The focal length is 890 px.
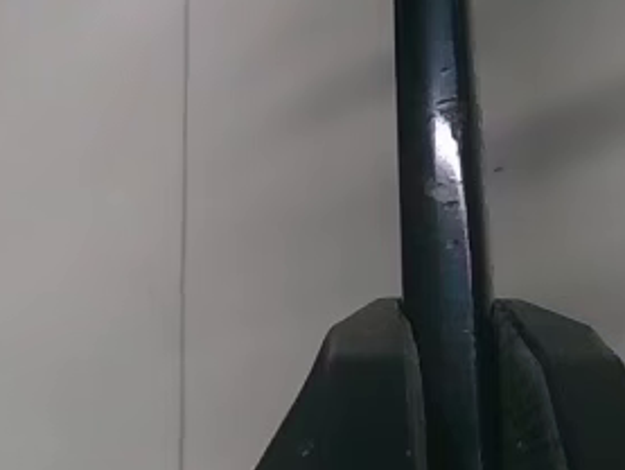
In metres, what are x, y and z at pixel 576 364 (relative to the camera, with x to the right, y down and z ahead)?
(0.023, 0.011, 0.076)

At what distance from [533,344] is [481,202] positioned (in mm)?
25

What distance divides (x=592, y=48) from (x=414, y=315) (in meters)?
0.12

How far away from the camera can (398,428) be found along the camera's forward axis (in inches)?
2.85

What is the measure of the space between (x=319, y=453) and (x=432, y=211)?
0.124 feet

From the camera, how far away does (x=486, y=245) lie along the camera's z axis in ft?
0.33

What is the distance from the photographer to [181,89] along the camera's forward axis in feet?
1.01

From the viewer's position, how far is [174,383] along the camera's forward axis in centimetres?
26.5

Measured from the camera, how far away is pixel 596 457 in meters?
0.07

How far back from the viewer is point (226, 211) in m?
0.27

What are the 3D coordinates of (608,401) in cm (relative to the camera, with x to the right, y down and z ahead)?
(2.4, 1.4, 7.2)

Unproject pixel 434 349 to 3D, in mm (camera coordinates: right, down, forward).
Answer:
(13, 12, 95)

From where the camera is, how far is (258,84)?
0.915 feet

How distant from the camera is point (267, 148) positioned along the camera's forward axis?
0.27 m

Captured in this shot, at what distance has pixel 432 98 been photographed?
0.11 meters
